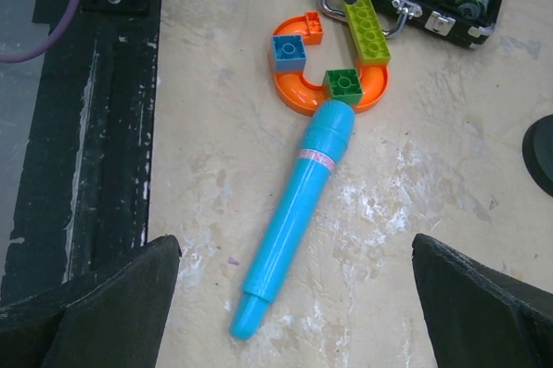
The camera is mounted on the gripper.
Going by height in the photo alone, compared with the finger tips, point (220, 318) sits lower.
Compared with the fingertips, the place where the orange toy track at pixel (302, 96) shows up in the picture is higher.
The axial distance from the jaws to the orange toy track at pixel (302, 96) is 0.28 m.
